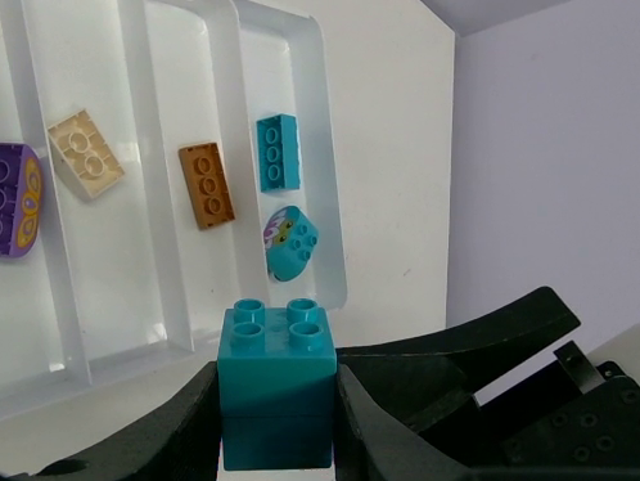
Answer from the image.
> Of the small teal brick @ (279, 166) and the white plastic divider tray, which lies nearer to the camera?
the white plastic divider tray
> Please determine how far apart the orange-brown brick @ (202, 163) and the white plastic divider tray @ (122, 288) are. [mm]
approximately 119 mm
> How big is the orange-brown brick @ (202, 163) along its longest side? [mm]
approximately 63 mm
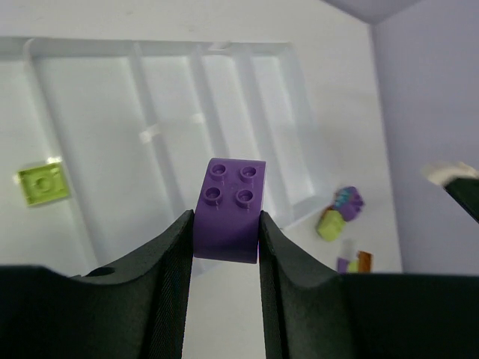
> Of the purple lego @ (228, 207) and the lime green lego @ (43, 183), which lies nearer to the camera?
the purple lego
> Please determine how far apart the purple lego @ (228, 207) and the lime green lego @ (43, 183) are. [mm]
approximately 202 mm
> How big is the purple lego @ (228, 207) along its longest side? [mm]
approximately 53 mm
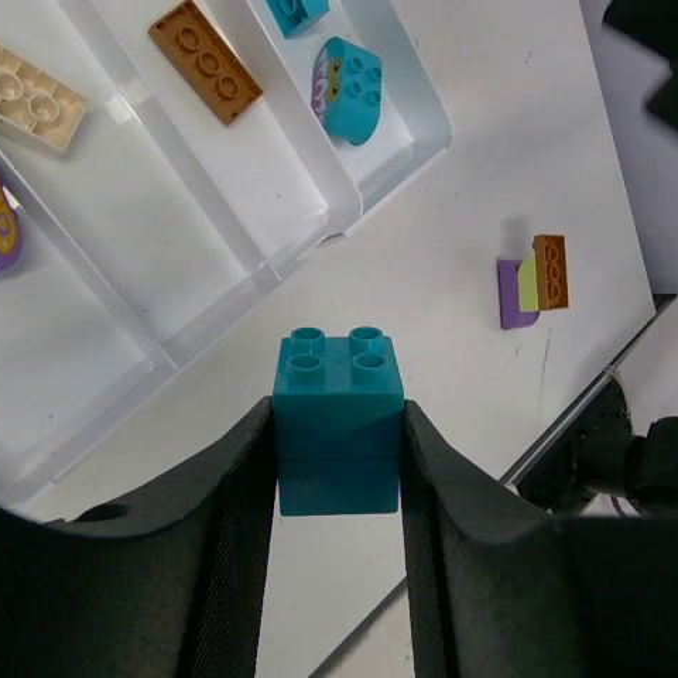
> Please determine how far apart the teal lego @ (346, 81) and the white tray @ (171, 218) are. [mm]
approximately 141 mm
